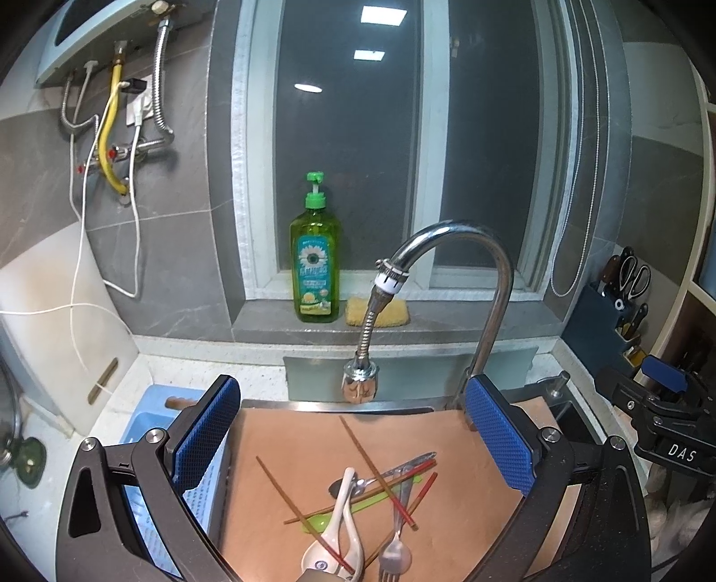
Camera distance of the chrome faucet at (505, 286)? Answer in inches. 12.5 in
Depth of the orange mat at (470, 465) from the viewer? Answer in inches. 13.1 in
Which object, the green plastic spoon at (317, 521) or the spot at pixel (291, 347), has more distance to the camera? The spot at pixel (291, 347)
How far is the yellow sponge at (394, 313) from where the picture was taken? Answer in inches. 21.9 in
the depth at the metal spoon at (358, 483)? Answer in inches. 12.3 in
